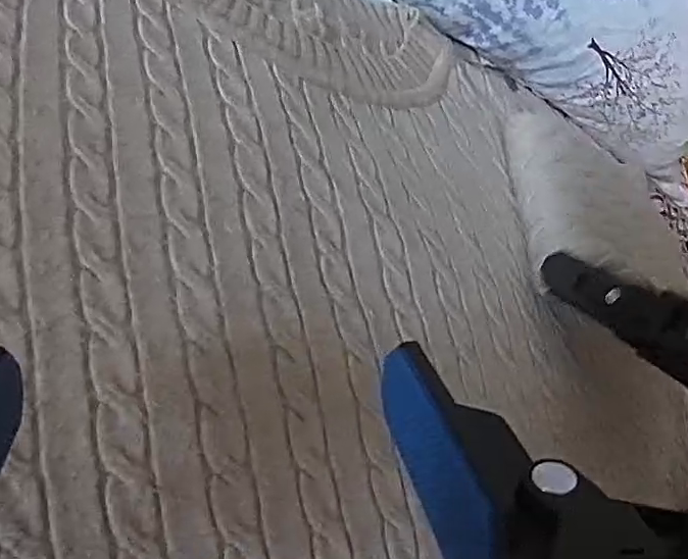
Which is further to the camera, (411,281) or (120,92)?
(411,281)

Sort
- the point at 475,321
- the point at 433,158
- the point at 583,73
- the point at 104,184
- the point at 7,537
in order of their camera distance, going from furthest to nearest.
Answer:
1. the point at 583,73
2. the point at 433,158
3. the point at 475,321
4. the point at 104,184
5. the point at 7,537

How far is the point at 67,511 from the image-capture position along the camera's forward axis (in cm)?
12.5

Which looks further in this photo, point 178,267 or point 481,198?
point 481,198

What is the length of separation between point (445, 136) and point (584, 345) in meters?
0.130

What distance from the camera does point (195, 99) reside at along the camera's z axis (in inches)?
8.14

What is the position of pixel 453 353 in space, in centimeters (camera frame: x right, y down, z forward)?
(4.2, 2.8, 23.7)

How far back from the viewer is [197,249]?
0.179 m

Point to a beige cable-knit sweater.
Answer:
(106, 167)

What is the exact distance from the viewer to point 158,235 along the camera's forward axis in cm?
17.3

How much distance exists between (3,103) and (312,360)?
12.0 cm

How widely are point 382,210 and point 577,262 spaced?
0.099 meters

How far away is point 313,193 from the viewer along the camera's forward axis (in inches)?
8.84

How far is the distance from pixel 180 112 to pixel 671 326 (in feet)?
0.643

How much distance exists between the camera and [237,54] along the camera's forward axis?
0.232 metres

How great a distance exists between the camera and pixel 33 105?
16.2cm

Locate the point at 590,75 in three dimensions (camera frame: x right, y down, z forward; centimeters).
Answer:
(18.1, -13.6, 40.7)

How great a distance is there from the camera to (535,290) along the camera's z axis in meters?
0.300
